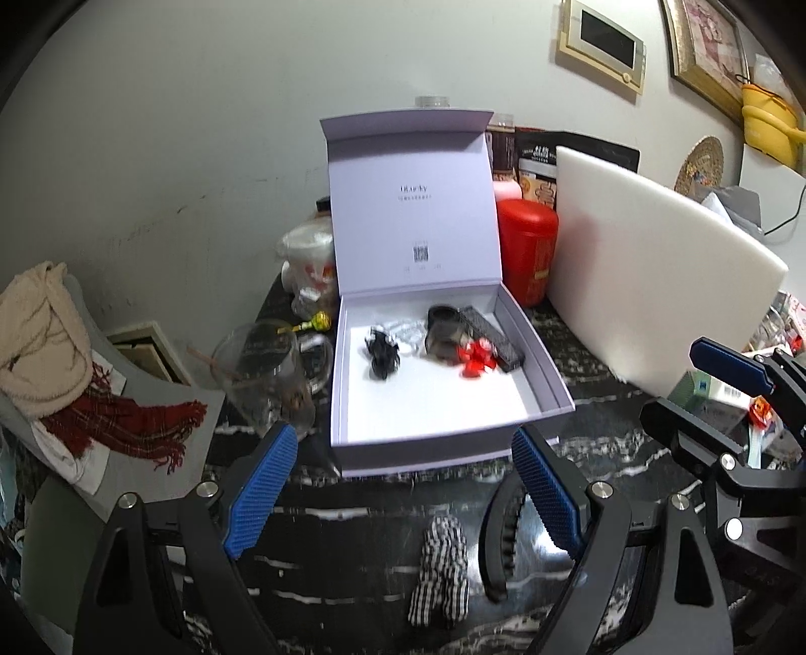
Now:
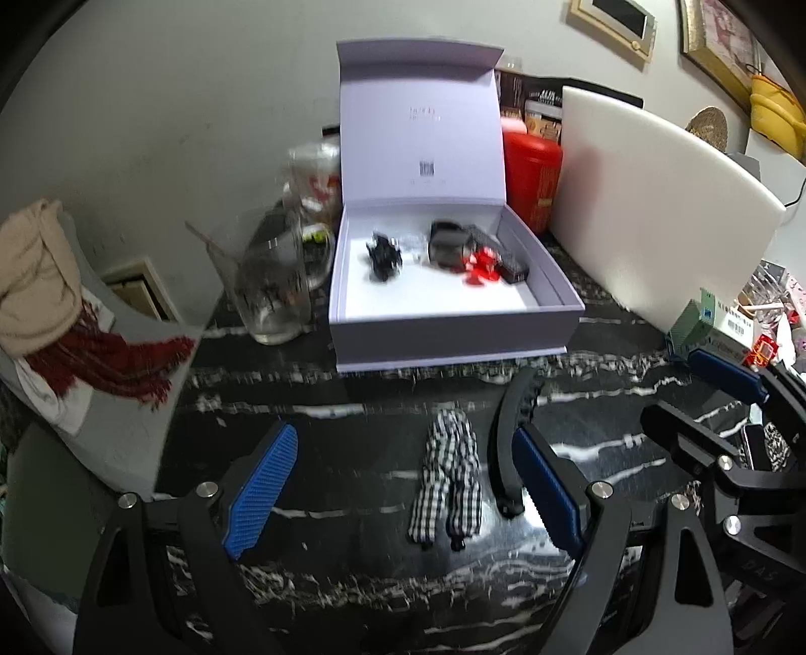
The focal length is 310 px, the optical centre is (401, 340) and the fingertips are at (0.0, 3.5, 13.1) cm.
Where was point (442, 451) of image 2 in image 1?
[435, 556]
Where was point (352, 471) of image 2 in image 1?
[359, 567]
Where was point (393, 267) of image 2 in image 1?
[392, 364]
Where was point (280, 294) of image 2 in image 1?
[285, 400]
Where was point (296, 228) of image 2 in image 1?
[292, 345]
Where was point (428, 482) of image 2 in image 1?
[423, 581]
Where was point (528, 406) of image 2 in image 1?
[516, 504]
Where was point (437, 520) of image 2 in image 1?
[430, 610]
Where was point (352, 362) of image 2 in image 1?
[356, 468]
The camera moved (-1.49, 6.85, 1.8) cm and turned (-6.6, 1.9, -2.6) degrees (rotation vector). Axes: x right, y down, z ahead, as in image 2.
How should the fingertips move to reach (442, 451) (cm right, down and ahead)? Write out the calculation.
Same point in image 1: (435, 556)
Lens distortion: too large to triangulate
Depth ≈ 19.1 cm
Right of the camera ≈ 2.7 cm
Down from the camera ≈ 7.2 cm
Offset = (right, down, depth) - fingertips = (2.7, 7.2, 19.1) - (0.0, 3.5, 13.1) = (2.7, 3.7, 6.0) cm
Between the fingers? no
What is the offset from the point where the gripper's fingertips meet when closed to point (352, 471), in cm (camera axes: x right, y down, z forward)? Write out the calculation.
Same point in image 1: (359, 567)
Lens distortion: too large to triangulate
Depth ≈ 21.0 cm
Right of the camera ≈ -3.6 cm
Down from the camera ≈ 9.6 cm
Offset = (right, down, depth) - fingertips = (-3.6, 9.6, 21.0) - (0.0, 3.5, 13.1) = (-3.6, 6.1, 7.9) cm
Between the fingers? no
